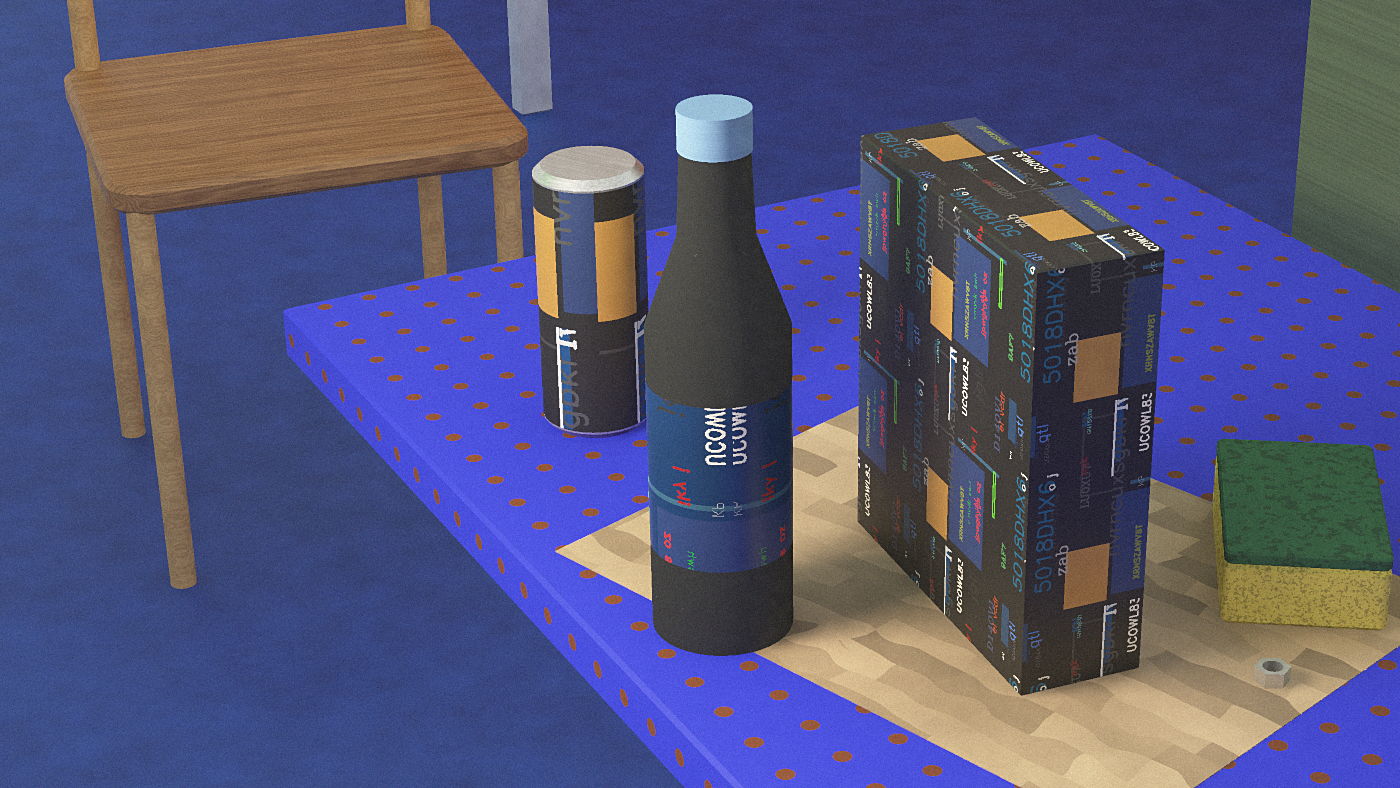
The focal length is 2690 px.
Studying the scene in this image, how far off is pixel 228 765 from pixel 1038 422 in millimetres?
1680

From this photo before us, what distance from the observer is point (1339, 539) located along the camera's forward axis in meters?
1.128

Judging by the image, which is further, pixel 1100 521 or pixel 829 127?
pixel 829 127

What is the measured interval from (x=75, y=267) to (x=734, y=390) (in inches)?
108.26

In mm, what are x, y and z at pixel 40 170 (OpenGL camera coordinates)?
(-983, 333, -4004)

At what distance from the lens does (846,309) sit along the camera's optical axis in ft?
4.705

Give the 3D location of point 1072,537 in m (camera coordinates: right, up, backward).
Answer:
(0.147, -0.057, -1.063)

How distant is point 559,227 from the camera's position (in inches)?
49.38

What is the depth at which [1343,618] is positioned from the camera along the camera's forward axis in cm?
112.6

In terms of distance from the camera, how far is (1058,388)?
1.031 m

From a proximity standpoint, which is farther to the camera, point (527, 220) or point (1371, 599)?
point (527, 220)

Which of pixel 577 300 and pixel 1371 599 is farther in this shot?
pixel 577 300

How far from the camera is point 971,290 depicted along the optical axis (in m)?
1.062

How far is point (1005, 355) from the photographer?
1.044 meters

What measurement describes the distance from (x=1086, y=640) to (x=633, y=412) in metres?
0.299

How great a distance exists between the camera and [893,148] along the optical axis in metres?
1.123

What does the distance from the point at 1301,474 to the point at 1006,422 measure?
19.3 cm
